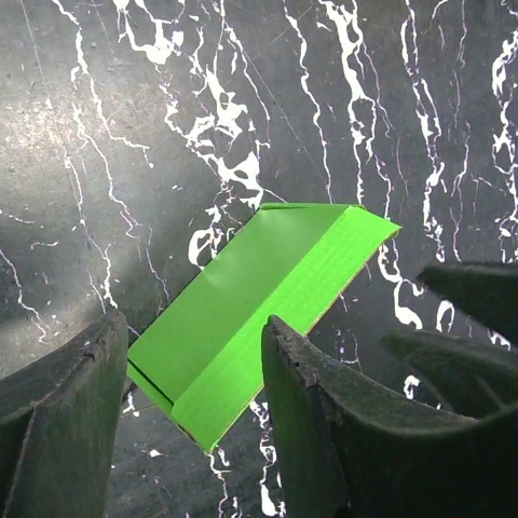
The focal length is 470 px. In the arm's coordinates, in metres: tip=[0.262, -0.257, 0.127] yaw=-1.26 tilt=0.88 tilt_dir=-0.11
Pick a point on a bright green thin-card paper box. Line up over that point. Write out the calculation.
Bright green thin-card paper box: pixel (283, 270)
Spot straight below the gripper: (103, 278)
Offset right in the image ≈ 0.060 m
Offset up in the image ≈ 0.009 m
Image right, in the arm's axes = (cos(yaw), sin(yaw)) = (cos(-1.26), sin(-1.26)) = (0.306, -0.952)
Image up, in the arm's axes = (-sin(yaw), cos(yaw)) = (0.952, 0.306)
Move = offset right * image right + offset up * image up = 0.060 * (0.306, -0.952) + 0.009 * (0.952, 0.306) = (0.027, -0.054) m
Target = tip + move = (0.262, -0.257) + (0.027, -0.054) = (0.289, -0.311) m
Length of the move = sqrt(0.027^2 + (-0.054)^2) = 0.060 m
Lined up before the move (within 0.02 m)? 0.060 >= 0.02, so no
